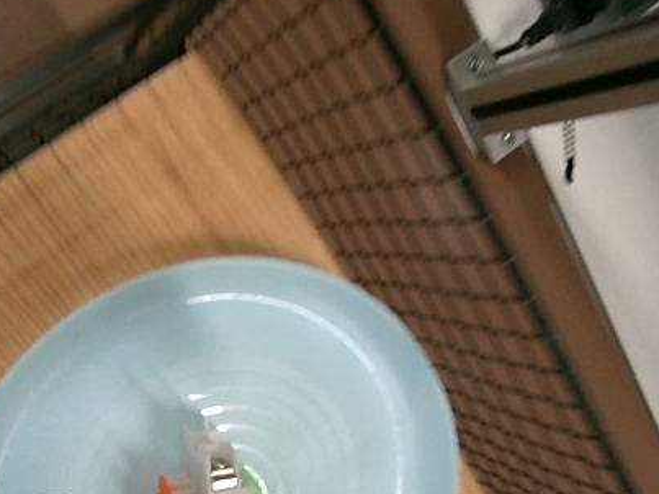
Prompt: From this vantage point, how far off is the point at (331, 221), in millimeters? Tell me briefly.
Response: Close to 231mm.

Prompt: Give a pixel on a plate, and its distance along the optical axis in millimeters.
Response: (311, 355), 235mm

